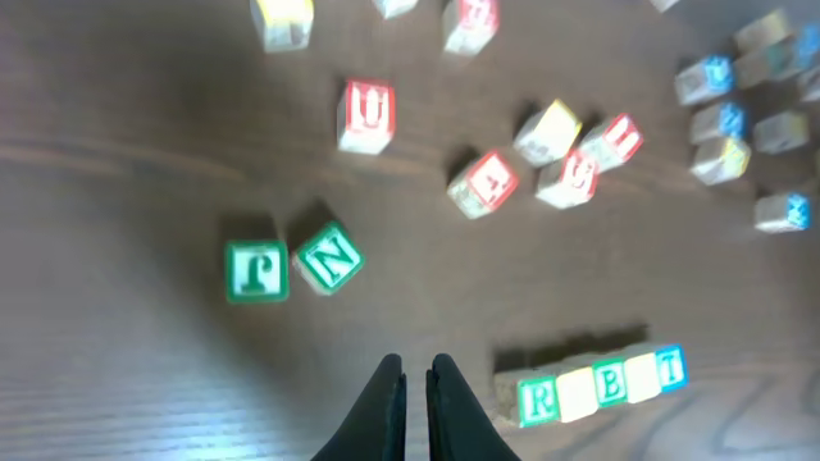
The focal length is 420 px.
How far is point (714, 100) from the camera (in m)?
0.435
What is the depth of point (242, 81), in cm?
26.0
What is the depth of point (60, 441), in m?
0.202
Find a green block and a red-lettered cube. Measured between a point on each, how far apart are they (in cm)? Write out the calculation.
Green block: at (328, 261), depth ≈ 23.4 cm
Red-lettered cube: at (568, 178), depth ≈ 30.6 cm
Difference in the image plane ≈ 17.1 cm
Depth difference = 30.6 - 23.4 = 7.2 cm
Distance = √(difference in the image plane² + depth difference²) = √(17.1² + 7.2²) = 18.6 cm
